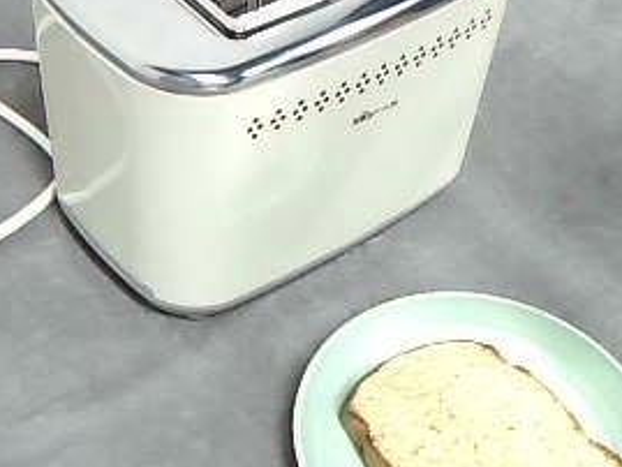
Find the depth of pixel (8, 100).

72.4 cm from the camera.

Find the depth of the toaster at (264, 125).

50.5 cm from the camera.

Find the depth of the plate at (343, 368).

58.2 cm from the camera.

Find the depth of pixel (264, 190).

53.9 cm from the camera.

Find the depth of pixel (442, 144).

63.0 cm from the camera.

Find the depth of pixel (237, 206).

53.6 cm from the camera.

